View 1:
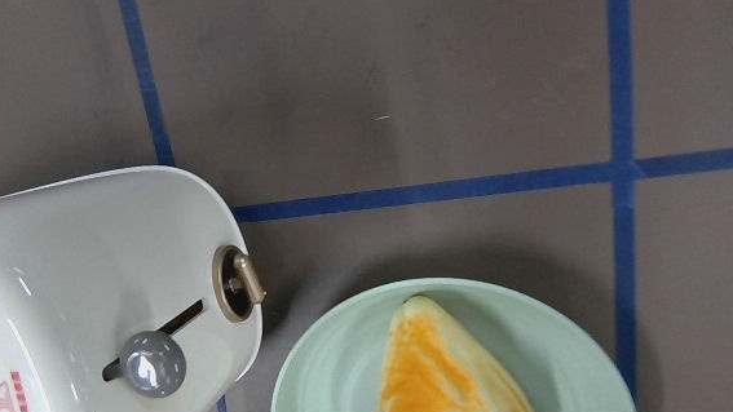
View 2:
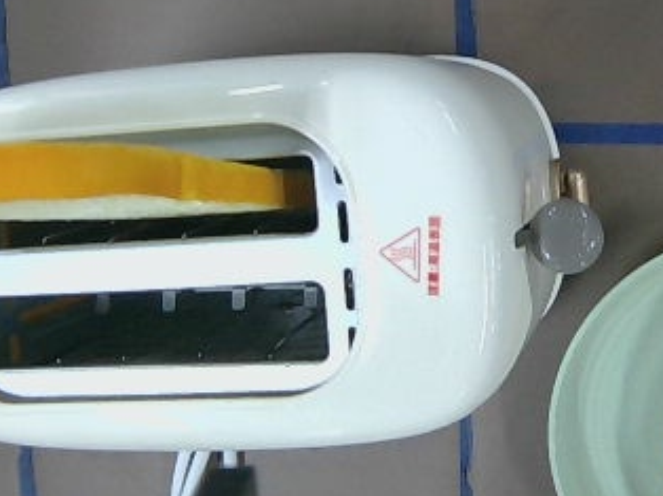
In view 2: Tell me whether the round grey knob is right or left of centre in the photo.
right

